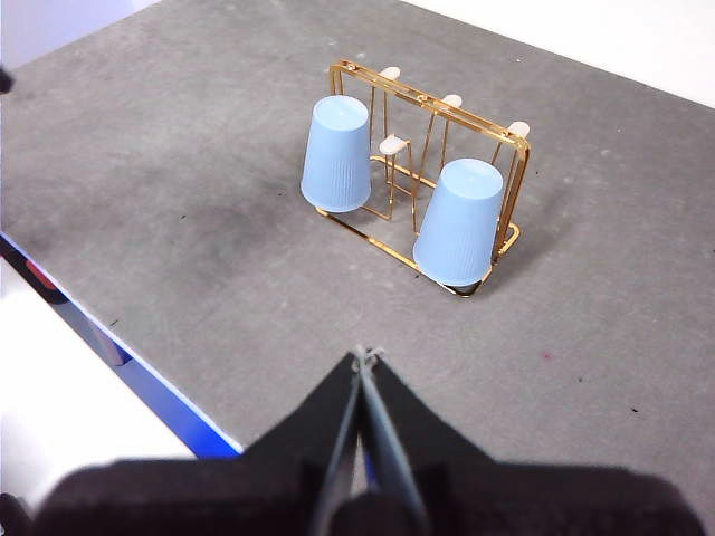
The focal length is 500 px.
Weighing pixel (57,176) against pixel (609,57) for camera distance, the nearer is pixel (57,176).
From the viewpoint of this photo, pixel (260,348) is 0.511 metres away.
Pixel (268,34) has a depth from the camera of 0.870 metres.
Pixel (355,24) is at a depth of 0.890 metres.
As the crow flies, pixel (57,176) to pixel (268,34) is 0.423 metres.
